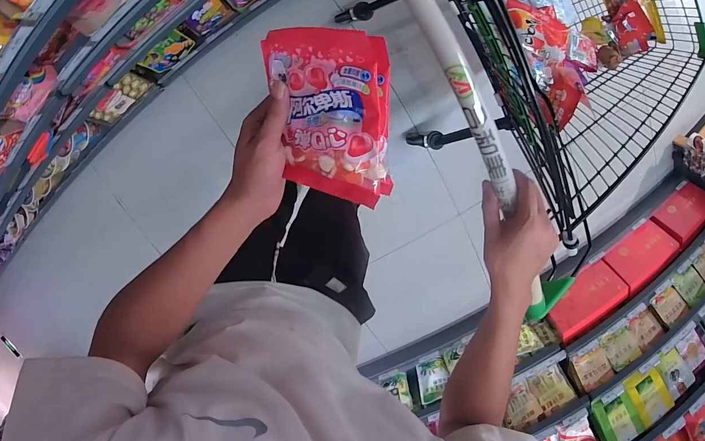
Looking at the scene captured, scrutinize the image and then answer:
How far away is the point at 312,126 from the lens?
11.23 inches

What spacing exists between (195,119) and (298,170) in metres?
1.009

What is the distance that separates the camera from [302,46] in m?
0.254

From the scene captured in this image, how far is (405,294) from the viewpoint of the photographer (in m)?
1.482

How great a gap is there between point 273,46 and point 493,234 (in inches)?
11.41

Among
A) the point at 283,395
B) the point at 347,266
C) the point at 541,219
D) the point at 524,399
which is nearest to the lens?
the point at 283,395

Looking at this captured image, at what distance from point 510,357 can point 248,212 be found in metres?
0.349

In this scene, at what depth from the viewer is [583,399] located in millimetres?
938

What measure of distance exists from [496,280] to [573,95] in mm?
576

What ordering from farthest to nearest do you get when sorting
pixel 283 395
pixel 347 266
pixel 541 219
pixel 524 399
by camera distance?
1. pixel 524 399
2. pixel 347 266
3. pixel 541 219
4. pixel 283 395

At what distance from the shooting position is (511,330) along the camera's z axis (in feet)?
1.201

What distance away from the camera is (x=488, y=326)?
38.0cm

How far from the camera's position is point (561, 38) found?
2.034 feet

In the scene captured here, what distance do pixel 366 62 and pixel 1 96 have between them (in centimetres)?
58.1

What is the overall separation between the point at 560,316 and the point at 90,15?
1.778 m

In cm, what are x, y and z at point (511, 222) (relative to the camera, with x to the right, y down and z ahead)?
(17.3, 0.3, 35.2)

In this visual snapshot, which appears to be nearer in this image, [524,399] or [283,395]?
[283,395]

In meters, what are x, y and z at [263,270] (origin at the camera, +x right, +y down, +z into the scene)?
(-0.144, 0.082, 0.552)

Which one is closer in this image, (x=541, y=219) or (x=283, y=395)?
(x=283, y=395)

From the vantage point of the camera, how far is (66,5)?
299 mm

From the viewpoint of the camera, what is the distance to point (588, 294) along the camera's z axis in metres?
1.184

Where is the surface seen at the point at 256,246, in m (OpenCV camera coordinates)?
(-0.160, 0.044, 0.572)
